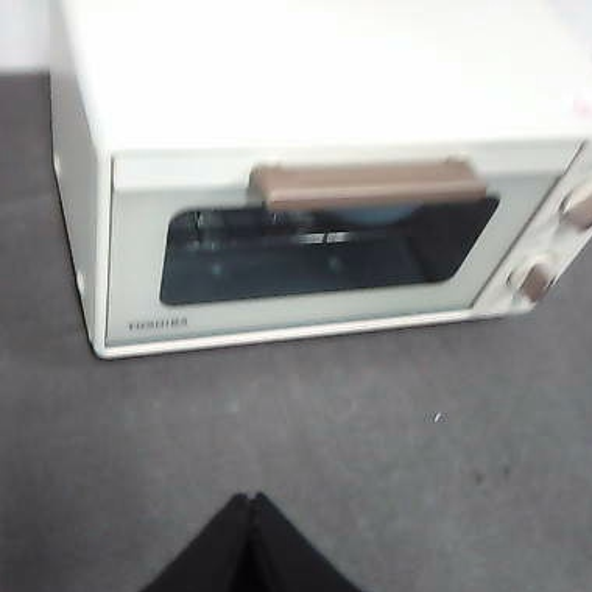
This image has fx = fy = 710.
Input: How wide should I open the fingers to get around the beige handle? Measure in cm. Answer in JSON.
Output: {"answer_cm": 2.3}
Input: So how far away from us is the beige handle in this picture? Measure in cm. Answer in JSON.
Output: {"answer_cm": 37.7}
